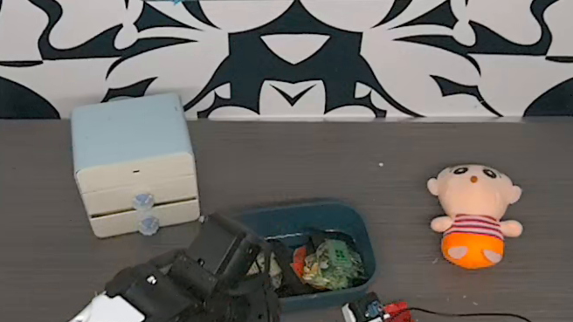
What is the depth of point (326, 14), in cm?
109.8
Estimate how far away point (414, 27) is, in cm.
111.3
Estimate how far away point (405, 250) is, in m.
1.041
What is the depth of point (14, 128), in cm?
123.5
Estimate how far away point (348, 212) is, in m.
1.020
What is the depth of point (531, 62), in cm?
117.3
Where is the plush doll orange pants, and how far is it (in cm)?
(477, 198), 102.3 cm
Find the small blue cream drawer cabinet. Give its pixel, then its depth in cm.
(132, 156), 96.7 cm
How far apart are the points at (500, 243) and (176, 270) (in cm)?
57.6
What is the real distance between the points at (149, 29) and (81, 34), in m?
0.118
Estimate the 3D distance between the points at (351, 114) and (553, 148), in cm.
37.4
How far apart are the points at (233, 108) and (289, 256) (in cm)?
36.5
